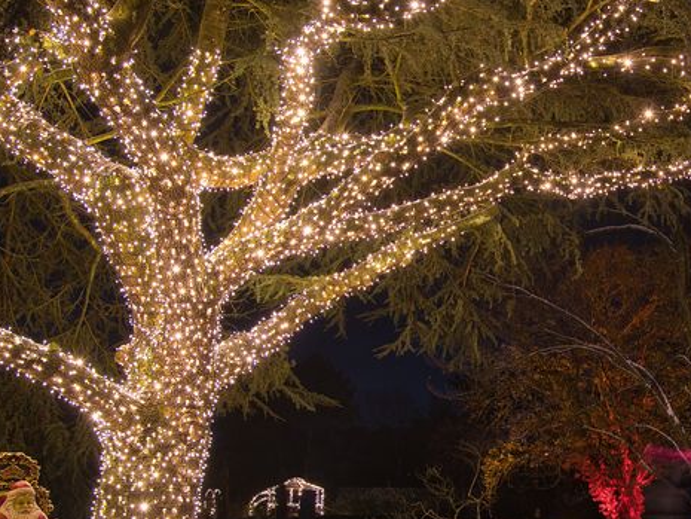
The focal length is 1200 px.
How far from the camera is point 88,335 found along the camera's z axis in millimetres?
15447

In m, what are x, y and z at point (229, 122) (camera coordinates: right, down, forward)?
(-1.49, -1.76, 15.36)

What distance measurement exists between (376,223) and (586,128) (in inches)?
93.6

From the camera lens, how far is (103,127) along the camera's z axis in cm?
1479

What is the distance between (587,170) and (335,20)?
11.8 feet

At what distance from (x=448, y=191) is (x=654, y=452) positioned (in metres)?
9.73

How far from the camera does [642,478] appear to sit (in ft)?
83.3

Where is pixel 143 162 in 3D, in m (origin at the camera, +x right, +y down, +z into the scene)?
(-1.89, -0.91, 11.20)

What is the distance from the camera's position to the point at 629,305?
24.6 metres

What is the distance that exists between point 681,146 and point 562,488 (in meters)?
25.3

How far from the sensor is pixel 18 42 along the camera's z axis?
29.8 feet

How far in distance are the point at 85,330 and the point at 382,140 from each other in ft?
19.7

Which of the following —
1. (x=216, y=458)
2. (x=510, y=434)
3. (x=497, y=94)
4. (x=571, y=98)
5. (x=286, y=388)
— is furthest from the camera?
(x=216, y=458)

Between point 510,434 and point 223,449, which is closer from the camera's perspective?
point 510,434

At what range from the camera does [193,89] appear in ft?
38.3

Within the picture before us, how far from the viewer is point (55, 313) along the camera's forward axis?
1560 centimetres

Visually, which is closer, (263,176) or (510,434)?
(263,176)

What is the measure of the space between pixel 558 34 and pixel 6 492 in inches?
242

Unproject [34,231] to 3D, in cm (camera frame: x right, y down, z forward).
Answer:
(-411, -38, 1593)

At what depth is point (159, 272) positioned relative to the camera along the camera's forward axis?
37.3 ft

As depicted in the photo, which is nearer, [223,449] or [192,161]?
[192,161]

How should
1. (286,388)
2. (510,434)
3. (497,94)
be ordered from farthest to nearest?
(510,434)
(286,388)
(497,94)

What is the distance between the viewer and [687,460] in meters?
16.8
